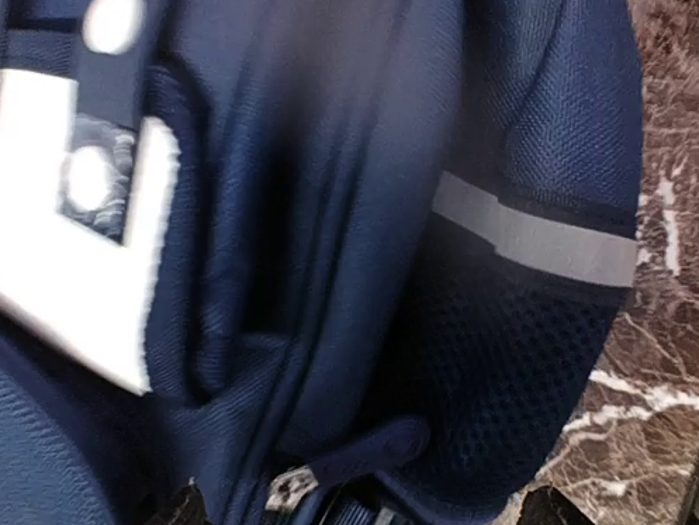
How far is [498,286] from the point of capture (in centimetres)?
10.2

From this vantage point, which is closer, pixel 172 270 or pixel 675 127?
pixel 172 270

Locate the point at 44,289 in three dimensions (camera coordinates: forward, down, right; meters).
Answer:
(0.105, 0.006, -0.077)

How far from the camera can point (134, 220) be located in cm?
9.3

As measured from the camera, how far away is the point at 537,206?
9.5 cm

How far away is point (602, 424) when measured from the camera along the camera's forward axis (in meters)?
0.16

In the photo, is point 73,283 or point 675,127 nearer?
point 73,283

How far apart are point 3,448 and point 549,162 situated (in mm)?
150

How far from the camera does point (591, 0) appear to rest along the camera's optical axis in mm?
86

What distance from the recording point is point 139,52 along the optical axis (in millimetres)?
83

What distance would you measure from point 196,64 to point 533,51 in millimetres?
69

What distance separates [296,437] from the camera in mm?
108

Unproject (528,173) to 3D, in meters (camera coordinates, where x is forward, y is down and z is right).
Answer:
(0.096, -0.019, 0.038)

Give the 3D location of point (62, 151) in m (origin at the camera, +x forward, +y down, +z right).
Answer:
(0.096, -0.026, -0.066)

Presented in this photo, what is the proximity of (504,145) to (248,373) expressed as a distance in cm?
7.4

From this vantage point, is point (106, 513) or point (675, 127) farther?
point (675, 127)

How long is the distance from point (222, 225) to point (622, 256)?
84 millimetres

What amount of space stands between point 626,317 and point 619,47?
11.4 centimetres

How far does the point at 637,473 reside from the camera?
15.9 cm

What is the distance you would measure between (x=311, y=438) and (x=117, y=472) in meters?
0.05

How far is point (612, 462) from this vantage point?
16.1 centimetres
